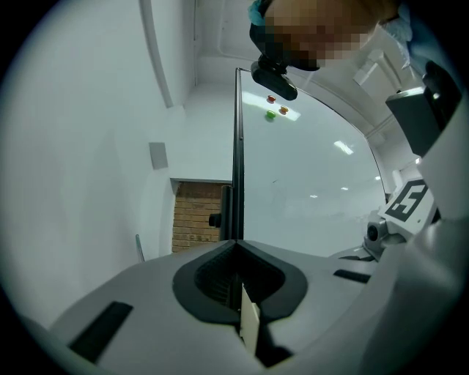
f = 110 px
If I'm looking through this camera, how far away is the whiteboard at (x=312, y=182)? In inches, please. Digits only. 9.3
